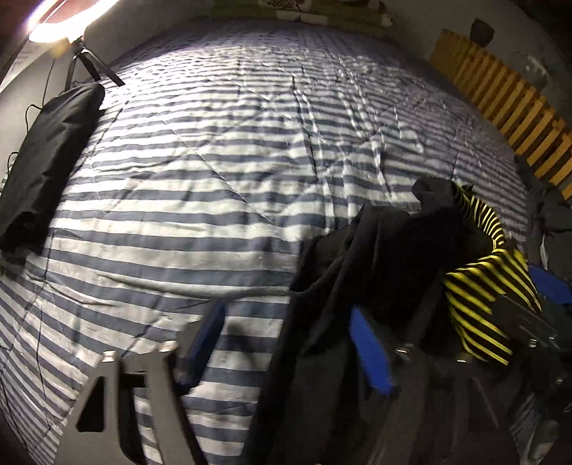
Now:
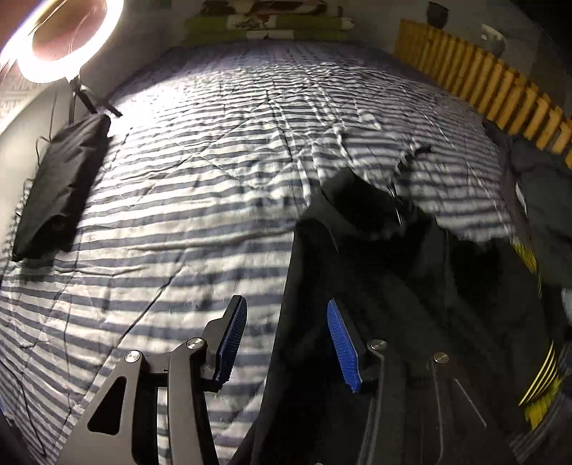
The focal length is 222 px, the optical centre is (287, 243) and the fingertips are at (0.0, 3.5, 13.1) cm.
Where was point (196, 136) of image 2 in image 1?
[198, 124]
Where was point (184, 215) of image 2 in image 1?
[166, 245]
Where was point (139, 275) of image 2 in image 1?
[110, 312]
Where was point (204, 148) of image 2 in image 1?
[205, 142]
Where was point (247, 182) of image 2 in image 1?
[254, 206]
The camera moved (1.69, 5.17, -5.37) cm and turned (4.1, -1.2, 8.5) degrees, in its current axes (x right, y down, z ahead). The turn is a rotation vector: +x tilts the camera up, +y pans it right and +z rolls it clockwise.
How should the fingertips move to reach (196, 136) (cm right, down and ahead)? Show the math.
In image 1: (198, 124)
Lens distortion: too large to triangulate
Depth by eye ≈ 27.3 cm
Right of the camera ≈ -13.0 cm
Down from the camera ≈ -15.5 cm
Offset = (right, down, depth) − fingertips = (-13.0, -15.5, 27.3) − (0.0, 3.5, 13.1) = (-13.0, -19.0, 14.2) cm
Between the fingers? no
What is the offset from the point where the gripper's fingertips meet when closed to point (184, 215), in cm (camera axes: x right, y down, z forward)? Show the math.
In image 1: (166, 245)
Lens distortion: large, but it mostly cancels out here
With the camera's turn undone = (166, 245) rotated by (-4.1, 1.2, -8.5) degrees = (174, 278)
Parallax in y = 278 − 215 = 63 px
Pixels from centre = 278 − 243 = 35 px
Depth = (focal length × move down − pixels from centre × move ahead) ÷ parallax = (222 × 5.17 − 35 × (-5.37)) ÷ 63 = (1147.74 − (-187.95)) ÷ 63 = 1335.69 ÷ 63 = 21.2 cm
Right of the camera ≈ -10.6 cm
Down from the camera ≈ -2.9 cm
Offset = (right, down, depth) − fingertips = (-10.6, -2.9, 21.2) − (0.0, 3.5, 13.1) = (-10.6, -6.4, 8.1) cm
Between the fingers? no
